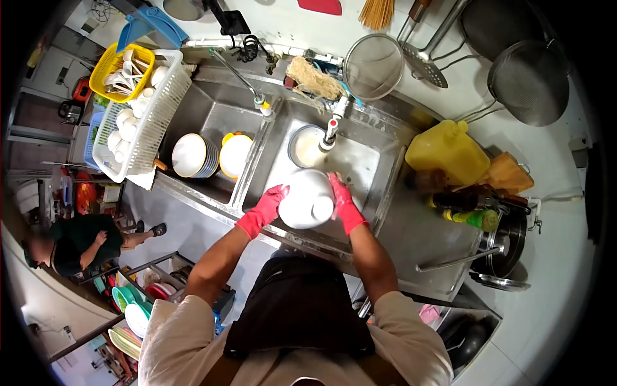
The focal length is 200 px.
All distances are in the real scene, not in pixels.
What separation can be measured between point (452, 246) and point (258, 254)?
1.28 meters

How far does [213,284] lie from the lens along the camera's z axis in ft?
1.20

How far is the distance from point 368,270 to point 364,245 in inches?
2.68

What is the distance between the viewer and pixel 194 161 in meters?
0.78

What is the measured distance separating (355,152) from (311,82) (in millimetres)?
484

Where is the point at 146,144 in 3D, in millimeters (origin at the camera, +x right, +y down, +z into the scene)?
(-609, -198, 587)

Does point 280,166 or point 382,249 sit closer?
point 382,249

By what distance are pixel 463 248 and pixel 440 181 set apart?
0.43 metres

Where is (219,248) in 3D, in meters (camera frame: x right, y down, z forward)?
(-0.192, 0.127, 0.431)

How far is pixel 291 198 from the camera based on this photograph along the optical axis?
0.57m

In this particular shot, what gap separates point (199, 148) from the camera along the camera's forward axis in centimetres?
76.2

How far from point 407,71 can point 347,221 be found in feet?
1.57

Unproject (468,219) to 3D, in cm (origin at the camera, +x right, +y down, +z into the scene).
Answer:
(53.2, 7.9, 45.5)

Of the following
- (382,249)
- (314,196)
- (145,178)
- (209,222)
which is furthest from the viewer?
(209,222)

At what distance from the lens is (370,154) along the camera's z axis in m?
0.89

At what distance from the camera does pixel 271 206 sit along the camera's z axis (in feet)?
1.77

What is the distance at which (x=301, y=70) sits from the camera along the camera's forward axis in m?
0.44

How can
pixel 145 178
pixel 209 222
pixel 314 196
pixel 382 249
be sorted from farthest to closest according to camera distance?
pixel 209 222
pixel 145 178
pixel 314 196
pixel 382 249

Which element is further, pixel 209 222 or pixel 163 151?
pixel 209 222

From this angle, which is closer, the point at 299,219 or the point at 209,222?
the point at 299,219

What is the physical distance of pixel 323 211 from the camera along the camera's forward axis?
56.8 centimetres

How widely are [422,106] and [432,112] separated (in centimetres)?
4.1

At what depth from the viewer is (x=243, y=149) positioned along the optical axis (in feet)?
2.80
